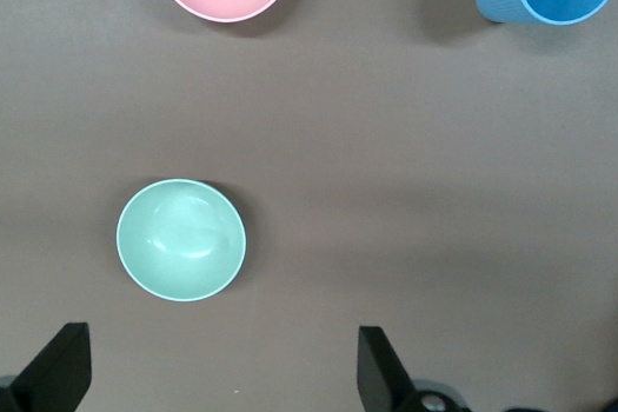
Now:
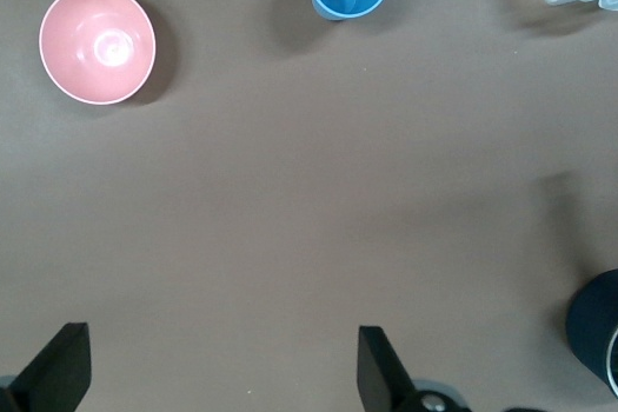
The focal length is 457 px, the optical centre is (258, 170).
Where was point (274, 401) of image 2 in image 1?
[259, 409]
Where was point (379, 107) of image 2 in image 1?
[498, 136]
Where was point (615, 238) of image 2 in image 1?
out of view
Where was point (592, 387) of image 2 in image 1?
out of view
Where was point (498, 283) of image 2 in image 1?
[540, 362]
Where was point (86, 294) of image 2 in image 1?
[93, 229]
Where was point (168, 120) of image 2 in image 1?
[263, 65]
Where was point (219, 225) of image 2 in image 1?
[274, 203]
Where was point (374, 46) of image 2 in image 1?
[521, 66]
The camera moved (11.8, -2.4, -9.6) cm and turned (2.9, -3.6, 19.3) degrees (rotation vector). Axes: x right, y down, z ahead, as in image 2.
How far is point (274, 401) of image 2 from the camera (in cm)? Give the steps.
In image 1: (259, 409)
Lens distortion: small
With the camera's turn undone = (259, 409) rotated by (-2.9, 3.6, -19.3) degrees = (373, 422)
Shift in x = 373 - 274 = 99 px
Pixels from centre = 373 - 258 = 115 px
Depth = (focal length · move right - pixels from centre · move ahead) / shift = (457 · 11.8 - 115 · (-9.6)) / 99 = (5392.6 - (-1104)) / 99 = 6496.6 / 99 = 65.6 cm
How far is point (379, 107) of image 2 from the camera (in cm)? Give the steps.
In image 1: (498, 136)
Lens distortion: small
With the camera's turn undone = (498, 136) rotated by (-2.9, 3.6, -19.3) degrees = (512, 74)
Shift in x = 512 - 379 = 133 px
Pixels from centre = 512 - 258 = 254 px
Depth = (focal length · move right - pixels from centre · move ahead) / shift = (457 · 11.8 - 254 · (-9.6)) / 133 = (5392.6 - (-2438.4)) / 133 = 7831 / 133 = 58.9 cm
